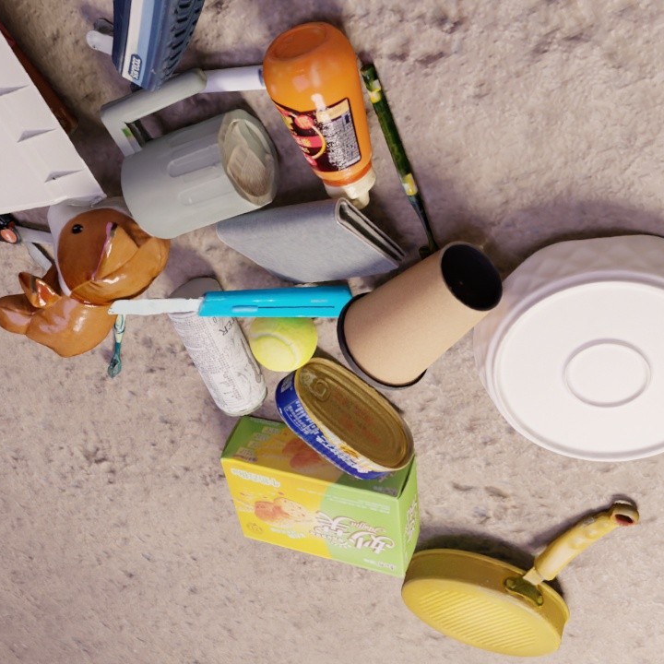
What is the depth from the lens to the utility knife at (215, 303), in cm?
75.7
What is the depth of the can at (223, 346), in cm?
85.8
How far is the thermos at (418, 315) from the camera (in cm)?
69.6
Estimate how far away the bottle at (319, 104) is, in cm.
62.8
